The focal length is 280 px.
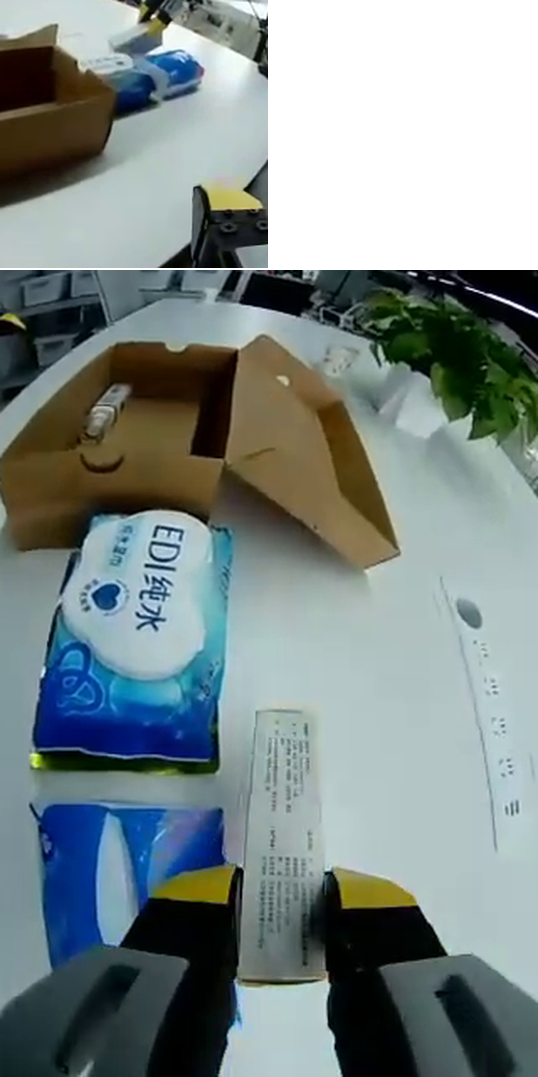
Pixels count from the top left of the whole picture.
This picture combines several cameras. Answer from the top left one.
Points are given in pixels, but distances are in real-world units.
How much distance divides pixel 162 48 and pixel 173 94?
26.4 cm

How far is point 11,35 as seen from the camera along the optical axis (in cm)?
61.9

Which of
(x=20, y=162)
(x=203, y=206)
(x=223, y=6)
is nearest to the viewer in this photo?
(x=203, y=206)

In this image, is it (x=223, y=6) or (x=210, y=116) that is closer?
(x=210, y=116)

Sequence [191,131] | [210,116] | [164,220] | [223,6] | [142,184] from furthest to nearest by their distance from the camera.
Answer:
[223,6]
[210,116]
[191,131]
[142,184]
[164,220]

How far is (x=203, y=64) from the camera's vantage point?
74.0cm

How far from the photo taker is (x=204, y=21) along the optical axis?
168.65 inches

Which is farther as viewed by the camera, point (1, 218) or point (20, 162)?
point (20, 162)

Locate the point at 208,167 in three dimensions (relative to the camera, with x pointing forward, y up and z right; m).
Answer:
(0.403, -0.051, 0.111)

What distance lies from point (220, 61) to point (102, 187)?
0.613 meters

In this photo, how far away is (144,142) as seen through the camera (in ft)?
1.368

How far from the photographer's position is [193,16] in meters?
4.425

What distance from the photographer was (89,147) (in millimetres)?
349

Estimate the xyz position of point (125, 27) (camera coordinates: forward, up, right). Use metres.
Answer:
(0.870, 0.338, -0.016)

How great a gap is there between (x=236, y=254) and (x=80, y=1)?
1.159m

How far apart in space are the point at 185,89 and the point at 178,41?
1.134 ft

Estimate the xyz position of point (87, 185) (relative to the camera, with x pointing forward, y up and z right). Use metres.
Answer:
(0.322, -0.060, -0.051)

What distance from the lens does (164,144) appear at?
42.2 cm

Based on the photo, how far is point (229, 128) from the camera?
504 millimetres

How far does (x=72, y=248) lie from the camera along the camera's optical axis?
0.833 ft

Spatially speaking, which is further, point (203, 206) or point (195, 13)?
point (195, 13)

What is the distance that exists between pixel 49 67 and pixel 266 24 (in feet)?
3.210

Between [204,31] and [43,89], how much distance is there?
4232mm
